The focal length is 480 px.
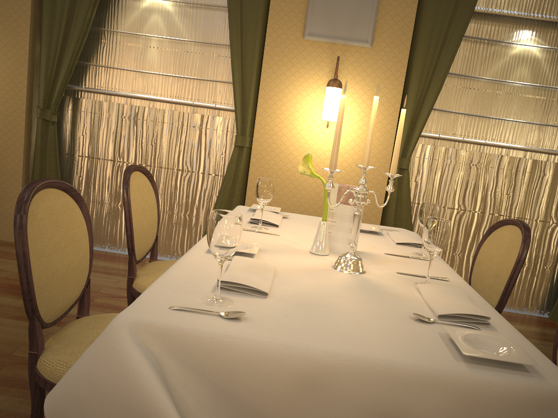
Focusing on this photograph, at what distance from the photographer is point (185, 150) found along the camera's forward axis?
13.1 feet

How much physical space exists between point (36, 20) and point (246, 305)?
364 centimetres

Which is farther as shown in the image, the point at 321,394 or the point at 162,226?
the point at 162,226

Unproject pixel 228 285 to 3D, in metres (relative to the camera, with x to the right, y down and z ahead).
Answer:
(-0.13, 0.20, 1.29)

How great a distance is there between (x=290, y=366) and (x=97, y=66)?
3.68 meters

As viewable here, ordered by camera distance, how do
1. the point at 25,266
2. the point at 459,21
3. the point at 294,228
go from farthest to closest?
1. the point at 459,21
2. the point at 294,228
3. the point at 25,266

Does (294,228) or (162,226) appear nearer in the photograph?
(294,228)

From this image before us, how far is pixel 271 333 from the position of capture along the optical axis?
106 cm

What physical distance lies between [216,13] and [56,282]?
2995mm

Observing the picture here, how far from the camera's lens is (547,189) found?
3.86 m

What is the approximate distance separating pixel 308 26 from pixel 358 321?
2.90m

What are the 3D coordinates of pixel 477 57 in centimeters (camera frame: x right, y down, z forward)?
(156, -119, 380)

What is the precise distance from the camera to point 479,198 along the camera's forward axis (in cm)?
391

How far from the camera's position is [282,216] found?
2555 mm

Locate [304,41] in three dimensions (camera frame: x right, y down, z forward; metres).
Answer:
(0.19, -1.27, 3.64)

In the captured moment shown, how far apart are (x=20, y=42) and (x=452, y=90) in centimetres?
342

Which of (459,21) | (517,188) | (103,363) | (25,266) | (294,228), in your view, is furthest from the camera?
(517,188)

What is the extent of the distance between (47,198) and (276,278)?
0.75 meters

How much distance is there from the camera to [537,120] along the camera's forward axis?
3.84 meters

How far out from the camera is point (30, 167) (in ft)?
13.3

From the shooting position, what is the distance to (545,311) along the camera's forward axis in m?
3.99

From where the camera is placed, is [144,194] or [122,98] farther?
[122,98]

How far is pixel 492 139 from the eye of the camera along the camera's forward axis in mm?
3881
